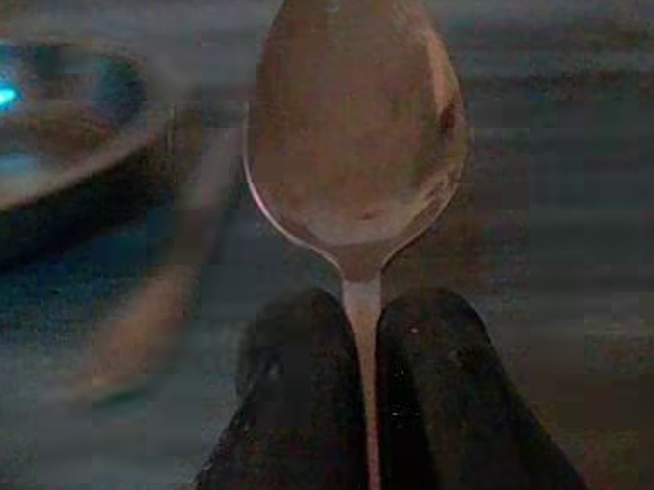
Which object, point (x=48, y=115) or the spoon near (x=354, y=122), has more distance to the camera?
Point (x=48, y=115)
